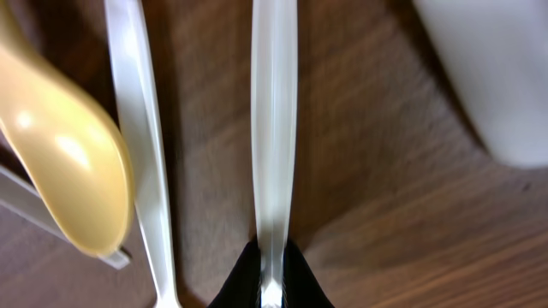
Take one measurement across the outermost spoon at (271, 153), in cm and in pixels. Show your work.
Real span ≈ 1.2 cm
Edges: (252, 153), (294, 153)
Apparent span = 294 − 252 = 42 px
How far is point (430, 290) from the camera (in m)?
0.102
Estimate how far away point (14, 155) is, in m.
0.081
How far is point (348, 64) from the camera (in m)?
0.067
